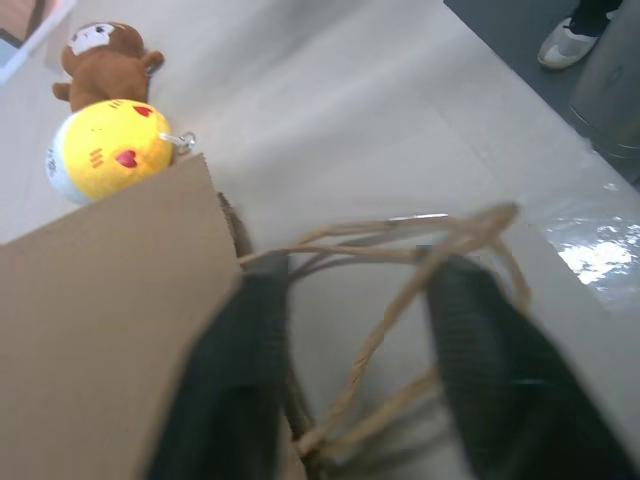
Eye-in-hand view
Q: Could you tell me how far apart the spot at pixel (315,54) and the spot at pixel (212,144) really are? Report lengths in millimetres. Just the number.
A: 82
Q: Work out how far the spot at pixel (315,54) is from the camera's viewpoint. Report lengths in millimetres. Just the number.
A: 223
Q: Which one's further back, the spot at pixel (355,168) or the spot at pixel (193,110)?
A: spot at pixel (193,110)
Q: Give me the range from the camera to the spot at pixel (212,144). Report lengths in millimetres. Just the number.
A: 245
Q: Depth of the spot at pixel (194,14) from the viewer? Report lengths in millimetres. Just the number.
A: 332
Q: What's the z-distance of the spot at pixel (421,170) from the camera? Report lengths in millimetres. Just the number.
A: 157
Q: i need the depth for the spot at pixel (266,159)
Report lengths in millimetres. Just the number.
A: 211
